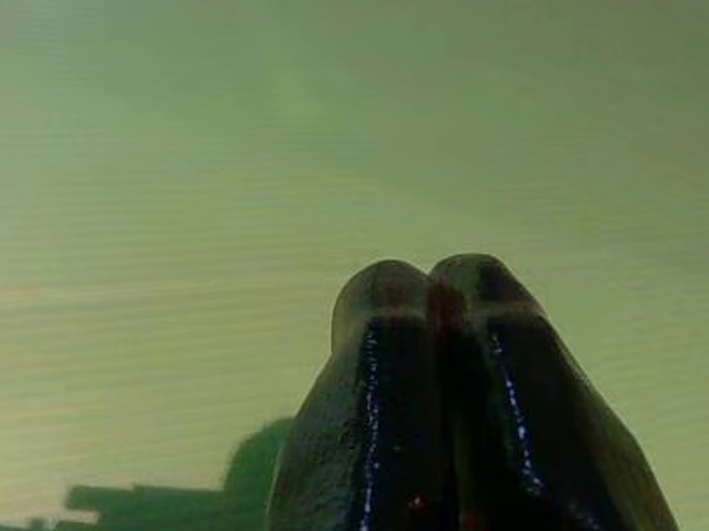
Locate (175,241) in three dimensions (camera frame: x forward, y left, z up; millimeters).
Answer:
(147, 37, 5)

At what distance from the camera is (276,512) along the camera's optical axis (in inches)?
2.48

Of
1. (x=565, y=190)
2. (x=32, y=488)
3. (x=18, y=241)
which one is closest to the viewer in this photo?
(x=32, y=488)

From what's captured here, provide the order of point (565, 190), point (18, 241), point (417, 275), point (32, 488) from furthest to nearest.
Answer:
1. point (565, 190)
2. point (18, 241)
3. point (32, 488)
4. point (417, 275)

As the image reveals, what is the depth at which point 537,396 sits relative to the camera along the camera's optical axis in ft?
0.22

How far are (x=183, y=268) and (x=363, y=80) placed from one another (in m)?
0.08

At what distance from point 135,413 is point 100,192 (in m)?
0.05

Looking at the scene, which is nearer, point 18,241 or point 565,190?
point 18,241

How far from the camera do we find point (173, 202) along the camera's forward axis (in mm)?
152

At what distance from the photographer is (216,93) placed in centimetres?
17.5

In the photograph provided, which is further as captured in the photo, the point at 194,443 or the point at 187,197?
the point at 187,197

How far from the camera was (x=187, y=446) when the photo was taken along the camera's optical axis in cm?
12.2

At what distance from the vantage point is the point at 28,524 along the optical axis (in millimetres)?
111

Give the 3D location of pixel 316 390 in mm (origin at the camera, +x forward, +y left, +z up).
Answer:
(72, 4, -13)

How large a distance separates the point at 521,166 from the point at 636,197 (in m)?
0.03

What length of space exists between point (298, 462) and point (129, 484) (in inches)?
2.49

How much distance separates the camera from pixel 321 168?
0.17 m

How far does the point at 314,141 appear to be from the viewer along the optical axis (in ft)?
0.56

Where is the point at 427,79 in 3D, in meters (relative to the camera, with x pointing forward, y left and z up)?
(0.195, -0.020, 0.052)

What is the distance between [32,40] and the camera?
0.568 ft

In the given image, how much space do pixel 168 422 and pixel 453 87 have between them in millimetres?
121

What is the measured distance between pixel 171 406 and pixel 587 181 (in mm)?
120

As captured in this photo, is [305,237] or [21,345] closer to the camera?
[21,345]
